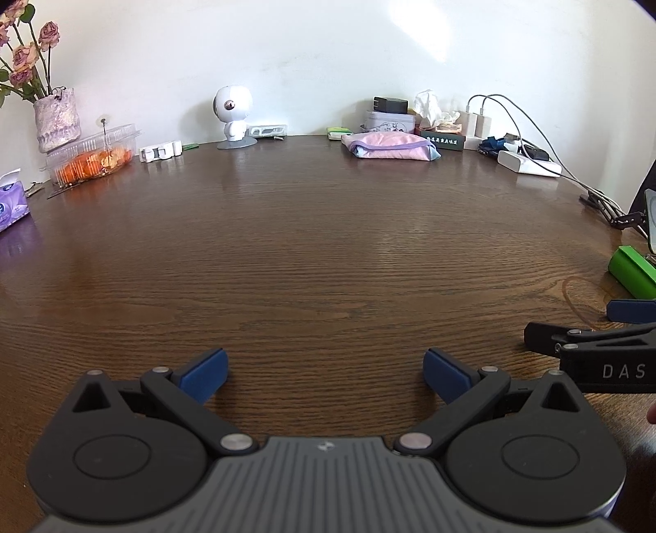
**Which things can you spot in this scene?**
A vase of flowers, a clear plastic container with orange contents, a white camera-like device, a folded pink cloth, tissues, cables and a black gripper.

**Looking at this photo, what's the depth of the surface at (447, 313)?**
188 mm

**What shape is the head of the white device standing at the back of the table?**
Round, like a ball

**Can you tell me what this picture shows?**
A black gripper with blue-tipped jaws faces a dark brown wooden table that has assorted household items along its far edge against a white wall.

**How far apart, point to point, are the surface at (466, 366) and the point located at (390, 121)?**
591 mm

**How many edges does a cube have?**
12 edges

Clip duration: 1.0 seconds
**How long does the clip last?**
1.0 seconds

